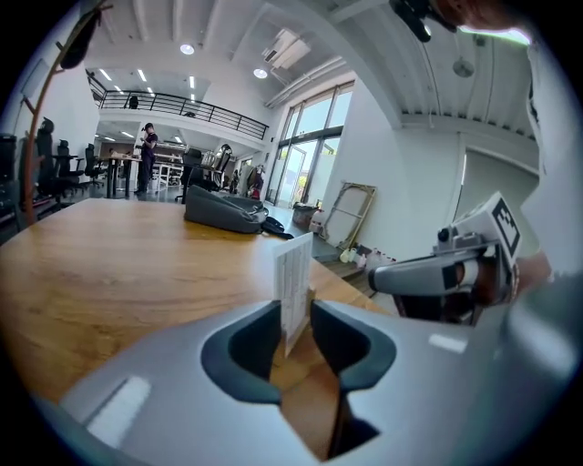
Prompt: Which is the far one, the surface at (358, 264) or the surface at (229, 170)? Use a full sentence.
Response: Between the surface at (229, 170) and the surface at (358, 264), the one that lies farther from the camera is the surface at (229, 170).

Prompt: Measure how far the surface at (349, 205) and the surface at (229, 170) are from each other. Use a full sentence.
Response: The estimated distance from the surface at (229, 170) to the surface at (349, 205) is 5.83 m.

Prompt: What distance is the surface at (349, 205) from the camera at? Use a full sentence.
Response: The surface at (349, 205) has a depth from the camera of 2.37 m.

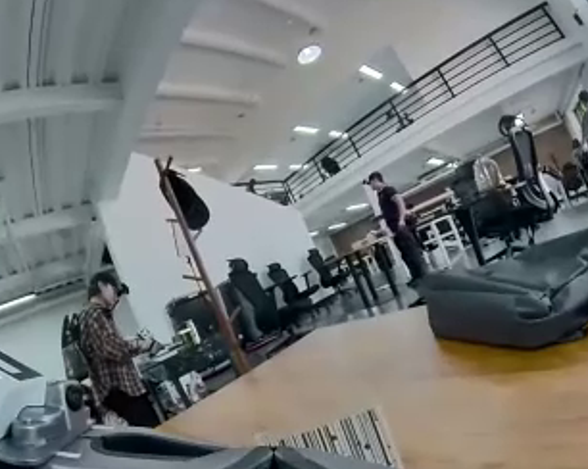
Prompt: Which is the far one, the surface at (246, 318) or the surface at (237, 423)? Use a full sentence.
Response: Between the surface at (237, 423) and the surface at (246, 318), the one that lies farther from the camera is the surface at (246, 318).

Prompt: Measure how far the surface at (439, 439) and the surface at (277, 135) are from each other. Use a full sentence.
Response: The estimated distance from the surface at (277, 135) to the surface at (439, 439) is 6.16 m.

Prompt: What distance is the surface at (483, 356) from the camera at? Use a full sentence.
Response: The surface at (483, 356) has a depth from the camera of 0.40 m.

